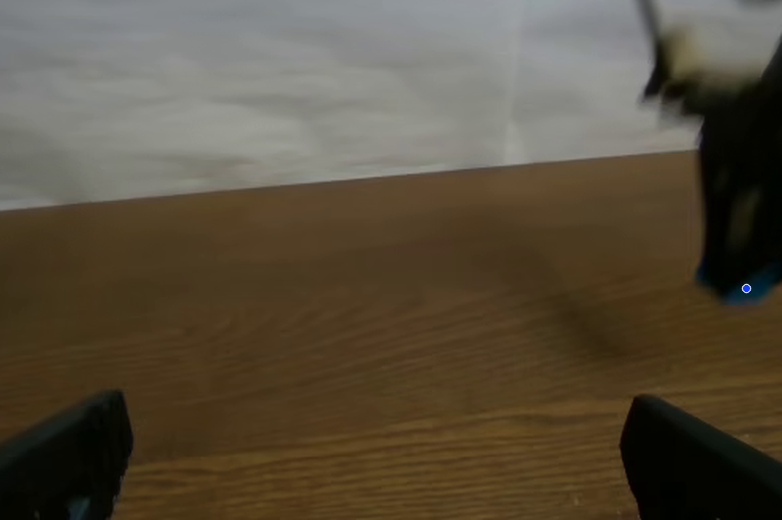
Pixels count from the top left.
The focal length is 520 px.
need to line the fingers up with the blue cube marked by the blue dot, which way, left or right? right
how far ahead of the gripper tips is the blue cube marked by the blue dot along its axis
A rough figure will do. about 168 millimetres
